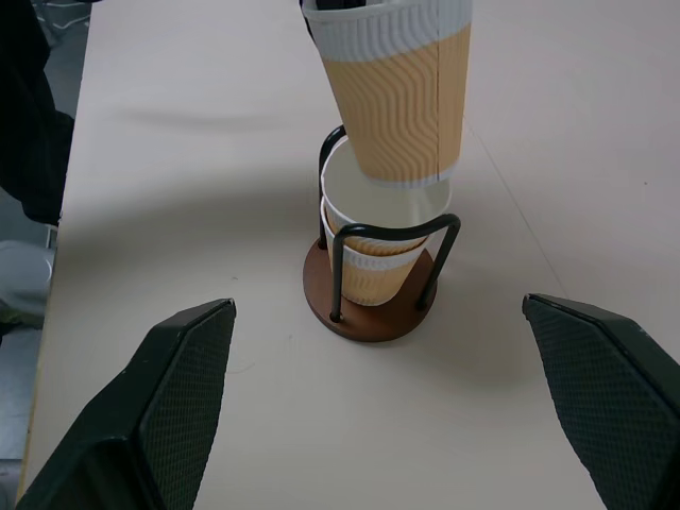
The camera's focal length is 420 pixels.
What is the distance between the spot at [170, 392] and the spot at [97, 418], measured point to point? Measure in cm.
1.1
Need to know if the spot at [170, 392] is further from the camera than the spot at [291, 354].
No
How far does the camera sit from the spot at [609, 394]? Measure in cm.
7.2
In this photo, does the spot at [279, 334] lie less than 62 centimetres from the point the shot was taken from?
Yes
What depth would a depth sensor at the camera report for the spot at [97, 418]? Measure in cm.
6.0
